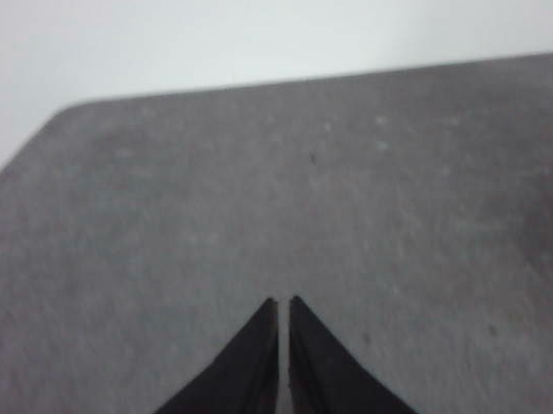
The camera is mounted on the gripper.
In terms of distance to the camera, between point column 13, row 128 and point column 294, row 209 the larger belongs to point column 13, row 128.
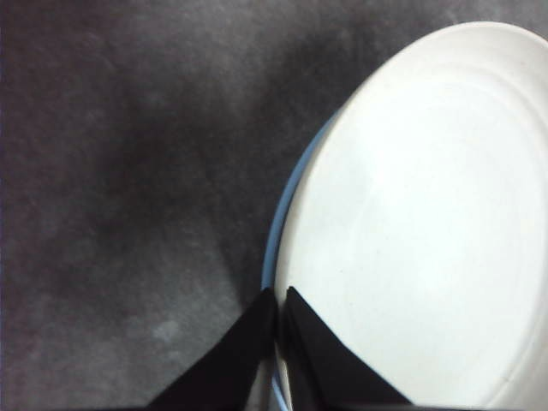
In terms of distance to the camera, between point column 441, row 202 and point column 330, row 319 the larger belongs to point column 441, row 202.
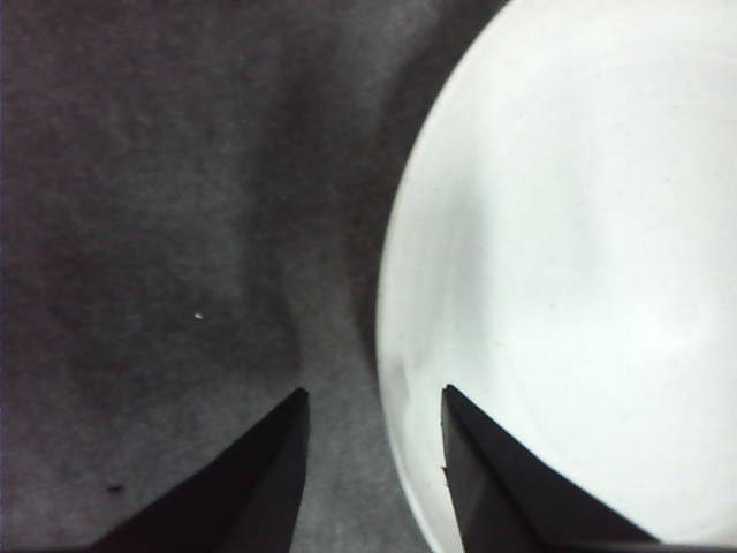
In terms of distance to the camera, between point column 570, row 510 and point column 319, row 487 the larger belongs to point column 319, row 487.
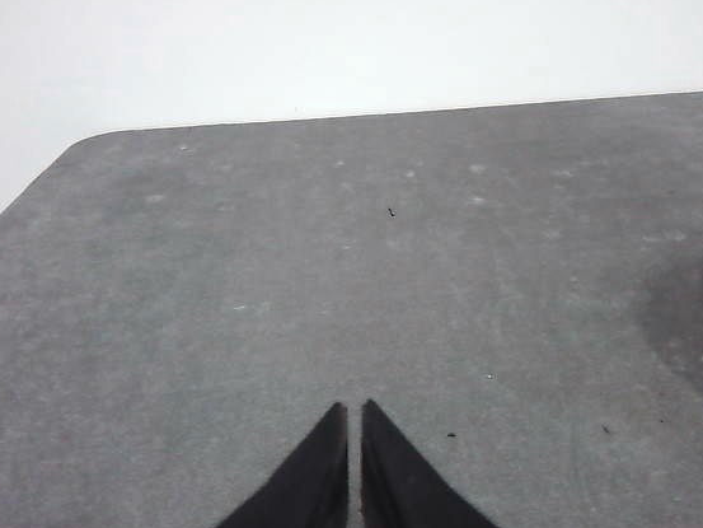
In terms of distance to the camera, between point column 364, row 336 and point column 362, row 244 the larger belongs to point column 362, row 244.
